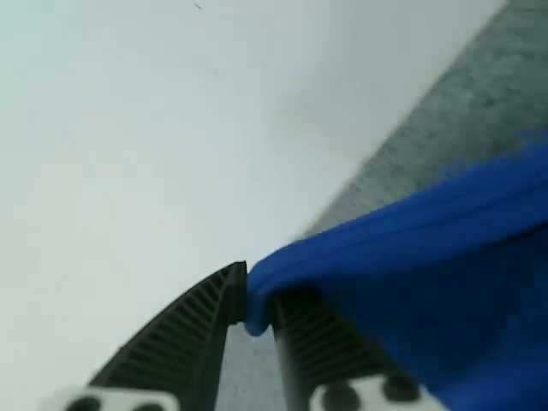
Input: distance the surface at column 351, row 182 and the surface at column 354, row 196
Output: Approximately 1.4 centimetres
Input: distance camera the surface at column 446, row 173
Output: Approximately 27.8 centimetres
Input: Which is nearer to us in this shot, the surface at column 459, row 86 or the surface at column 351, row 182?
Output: The surface at column 459, row 86
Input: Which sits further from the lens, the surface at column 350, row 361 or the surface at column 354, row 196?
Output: The surface at column 354, row 196
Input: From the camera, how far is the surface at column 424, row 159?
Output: Approximately 29.4 centimetres
